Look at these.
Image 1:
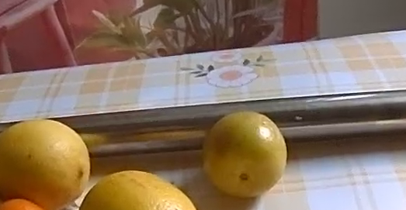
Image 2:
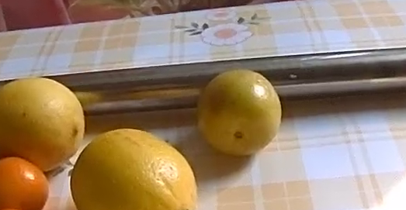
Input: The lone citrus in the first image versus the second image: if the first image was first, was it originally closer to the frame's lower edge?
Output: yes
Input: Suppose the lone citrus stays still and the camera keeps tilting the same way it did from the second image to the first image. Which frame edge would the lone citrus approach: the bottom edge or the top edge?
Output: the bottom edge
